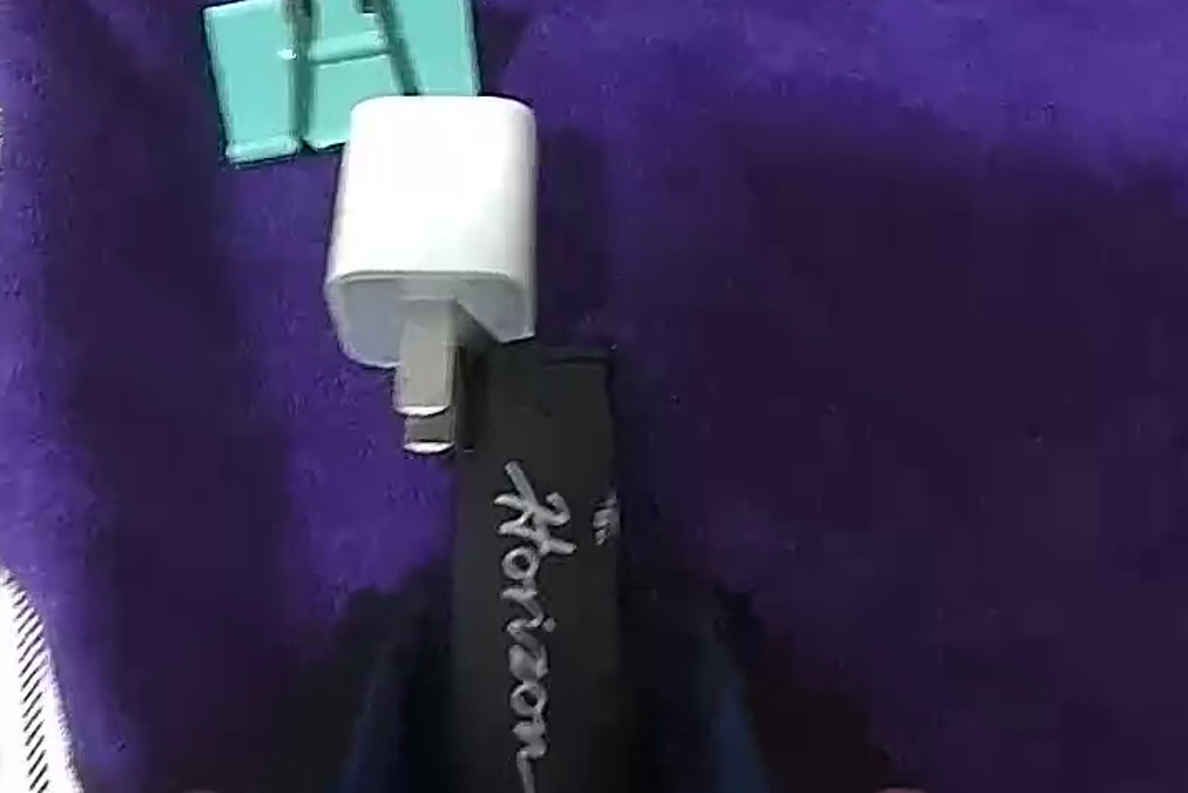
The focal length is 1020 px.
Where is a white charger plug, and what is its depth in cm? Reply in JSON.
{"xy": [432, 236], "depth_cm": 12.5}
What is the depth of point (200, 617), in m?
0.11
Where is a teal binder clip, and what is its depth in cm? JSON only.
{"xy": [346, 59], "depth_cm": 15.3}
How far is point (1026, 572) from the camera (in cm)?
13.4
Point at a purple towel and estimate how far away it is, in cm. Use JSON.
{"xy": [977, 408], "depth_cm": 14.5}
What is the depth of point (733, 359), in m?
0.15
